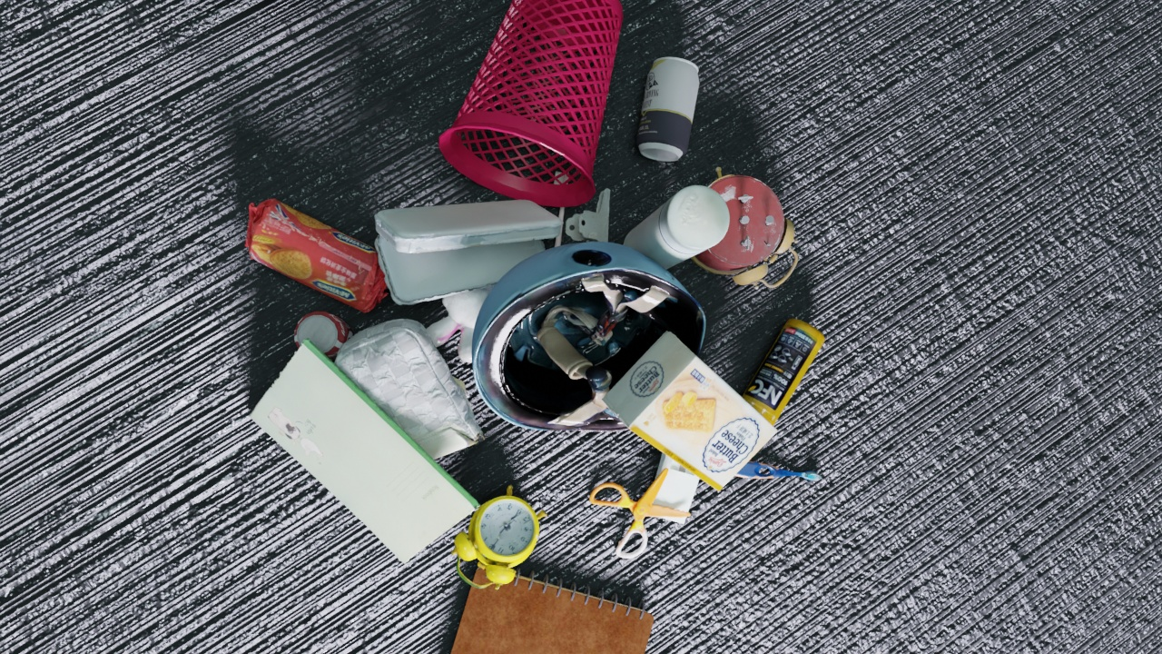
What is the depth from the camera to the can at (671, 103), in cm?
103.2
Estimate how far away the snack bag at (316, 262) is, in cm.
95.9
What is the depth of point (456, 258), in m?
0.92
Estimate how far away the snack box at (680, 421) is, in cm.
93.0
